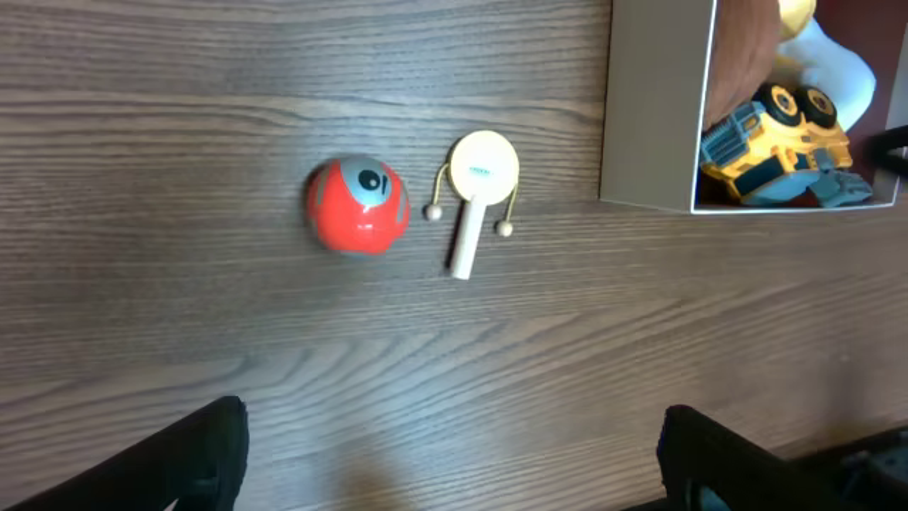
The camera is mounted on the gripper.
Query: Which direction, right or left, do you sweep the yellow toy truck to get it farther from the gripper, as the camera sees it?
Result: Right
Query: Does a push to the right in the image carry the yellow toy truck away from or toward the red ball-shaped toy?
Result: Away from
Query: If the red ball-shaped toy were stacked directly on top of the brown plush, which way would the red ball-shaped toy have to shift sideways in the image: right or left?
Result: Right
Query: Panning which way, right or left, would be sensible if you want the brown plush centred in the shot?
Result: Right
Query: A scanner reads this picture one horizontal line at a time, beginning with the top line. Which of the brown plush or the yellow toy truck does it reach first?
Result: The brown plush
